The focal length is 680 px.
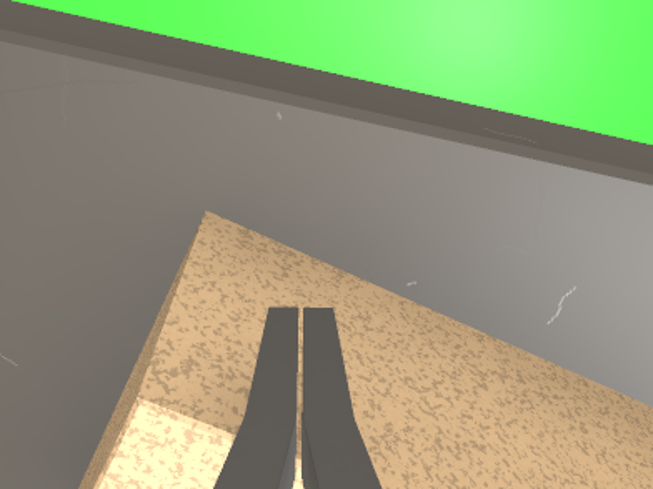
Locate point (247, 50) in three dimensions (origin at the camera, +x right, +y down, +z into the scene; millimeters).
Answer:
(-100, -245, 866)

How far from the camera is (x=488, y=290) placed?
17.4 cm

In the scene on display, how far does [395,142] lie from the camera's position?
0.511 feet

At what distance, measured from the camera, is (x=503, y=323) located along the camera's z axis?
0.588 feet

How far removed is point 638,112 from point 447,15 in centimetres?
28.2

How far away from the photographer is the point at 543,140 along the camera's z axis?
166mm

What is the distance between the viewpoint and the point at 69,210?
164mm

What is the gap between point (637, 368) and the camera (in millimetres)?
186

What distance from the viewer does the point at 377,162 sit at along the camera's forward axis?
15.8 cm

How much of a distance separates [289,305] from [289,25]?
761mm

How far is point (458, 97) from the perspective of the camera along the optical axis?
0.894 metres

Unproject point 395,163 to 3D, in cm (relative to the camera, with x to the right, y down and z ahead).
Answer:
(1.6, -1.8, 15.8)

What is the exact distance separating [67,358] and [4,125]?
67mm

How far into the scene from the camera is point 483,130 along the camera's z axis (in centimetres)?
16.1

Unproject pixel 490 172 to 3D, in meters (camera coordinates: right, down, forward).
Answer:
(0.037, -0.017, 0.159)
